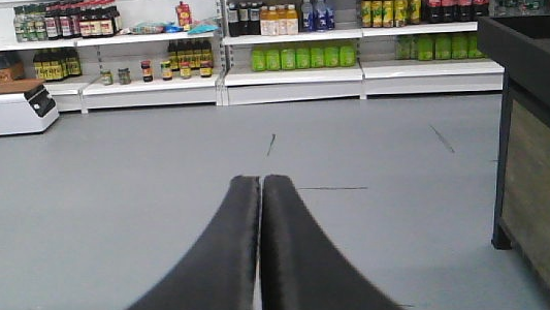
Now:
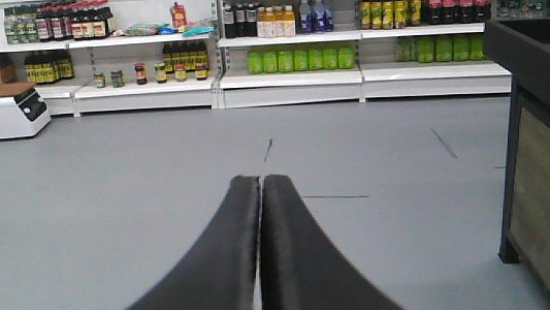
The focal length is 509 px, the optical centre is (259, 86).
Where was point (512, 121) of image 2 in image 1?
[503, 113]
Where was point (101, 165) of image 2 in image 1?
[110, 159]
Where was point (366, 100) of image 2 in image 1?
[367, 97]
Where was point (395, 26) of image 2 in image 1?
[395, 24]
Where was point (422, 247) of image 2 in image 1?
[419, 234]
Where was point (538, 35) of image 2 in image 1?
[529, 31]
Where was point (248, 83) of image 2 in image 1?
[251, 80]
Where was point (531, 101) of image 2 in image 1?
[522, 93]
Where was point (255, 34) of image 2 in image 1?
[258, 32]
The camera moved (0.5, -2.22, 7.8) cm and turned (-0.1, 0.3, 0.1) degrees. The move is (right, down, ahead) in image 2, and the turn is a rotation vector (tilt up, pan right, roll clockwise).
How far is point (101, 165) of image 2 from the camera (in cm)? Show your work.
In image 1: (110, 159)
Lens distortion: small
Without the rotation = (110, 159) rotated by (0.1, -0.3, -0.1) degrees = (107, 158)
Disparity in y = 158 - 165 = -7 px, too small to triangulate
Estimated depth ~ 250.7 cm
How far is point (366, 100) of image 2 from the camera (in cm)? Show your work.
In image 1: (367, 97)
Lens distortion: small
Without the rotation = (367, 97) rotated by (0.1, -0.3, -0.1) degrees = (364, 96)
Disparity in y = 96 - 100 = -4 px, too small to triangulate
Estimated depth ~ 315.4 cm
